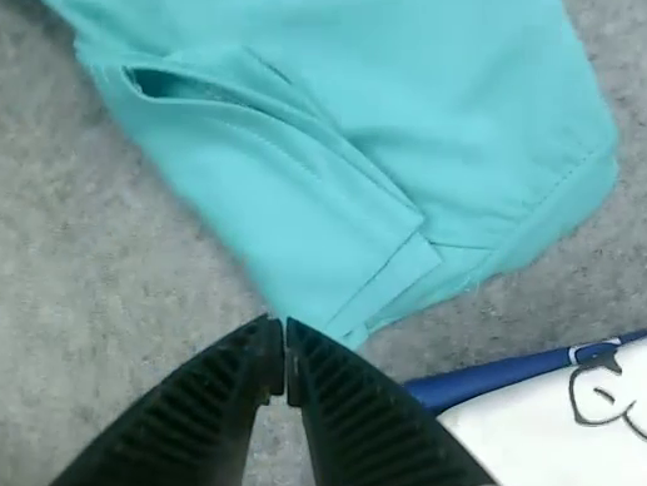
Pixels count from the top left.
Find the depth of the white shirt at (596, 465). Answer in inches. A rough figure will do. 9
Would you say pixel (441, 328) or pixel (265, 109) is farther from the camera? pixel (441, 328)
does pixel (361, 44) exceed 10 inches in distance from the camera no
Could you estimate how far pixel (24, 74) is from the camera (inches)? A rough figure will do. 8
How far away from the viewer does pixel (238, 201) sit (inches)? A rough figure will do. 8
From where this photo was taken, how far away is pixel (177, 67) (inches)? A rough figure will do. 7
